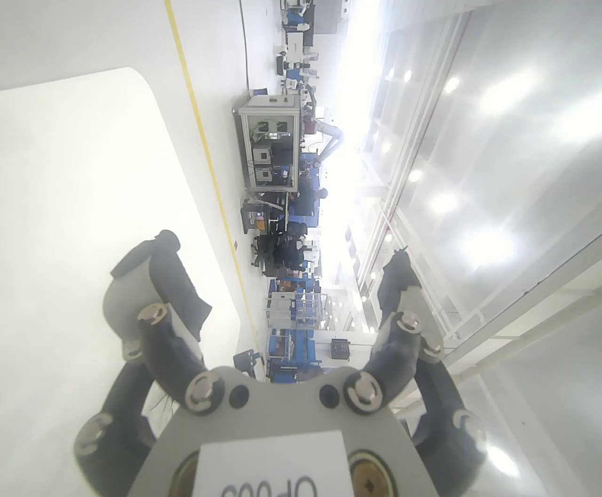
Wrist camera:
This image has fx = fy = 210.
The spot at (x=282, y=249) and the spot at (x=342, y=166) differ in depth, and the closer of them is the spot at (x=282, y=249).
In the real scene, the spot at (x=403, y=234) and the spot at (x=214, y=176) are separated by five hundred thirty-three centimetres, point to point.
From where the picture was taken, the spot at (x=250, y=90) is about three hundred sixty-two centimetres away.
The depth of the spot at (x=214, y=176) is two hundred thirty centimetres.
